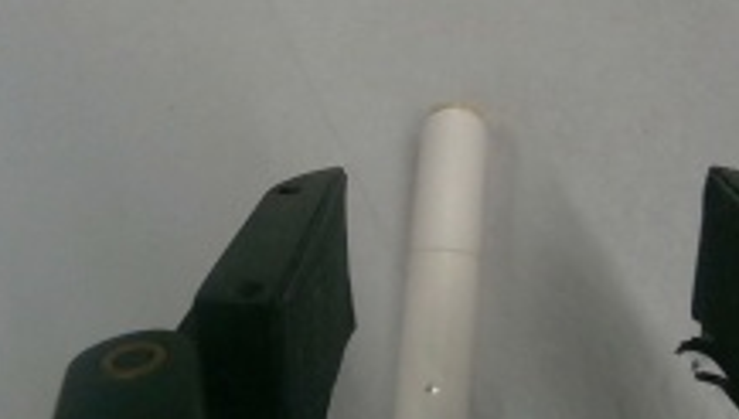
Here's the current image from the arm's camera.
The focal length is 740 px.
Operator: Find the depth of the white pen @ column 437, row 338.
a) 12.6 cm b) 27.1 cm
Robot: a) 12.6 cm
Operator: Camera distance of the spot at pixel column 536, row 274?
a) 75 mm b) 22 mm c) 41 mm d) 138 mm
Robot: d) 138 mm
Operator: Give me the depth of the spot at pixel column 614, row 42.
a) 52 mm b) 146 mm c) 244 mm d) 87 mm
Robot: b) 146 mm
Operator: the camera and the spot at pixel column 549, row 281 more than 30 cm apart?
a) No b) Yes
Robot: a) No
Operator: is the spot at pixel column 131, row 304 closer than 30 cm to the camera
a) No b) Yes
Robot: b) Yes
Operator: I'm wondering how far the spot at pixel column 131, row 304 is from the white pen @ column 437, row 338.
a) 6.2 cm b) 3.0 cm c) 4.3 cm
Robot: a) 6.2 cm
